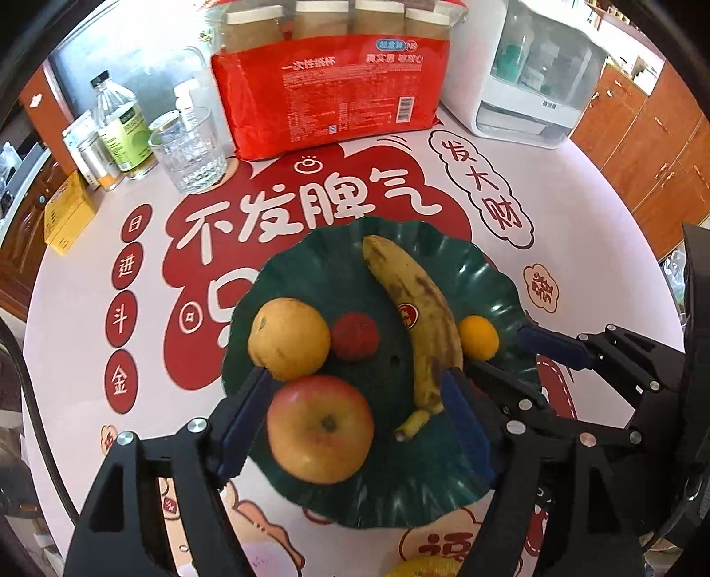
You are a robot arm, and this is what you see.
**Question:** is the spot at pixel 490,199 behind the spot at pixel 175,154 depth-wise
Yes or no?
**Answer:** yes

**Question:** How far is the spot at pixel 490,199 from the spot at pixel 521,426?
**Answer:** 288 millimeters

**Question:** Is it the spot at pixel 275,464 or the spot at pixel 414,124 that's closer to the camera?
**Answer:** the spot at pixel 275,464

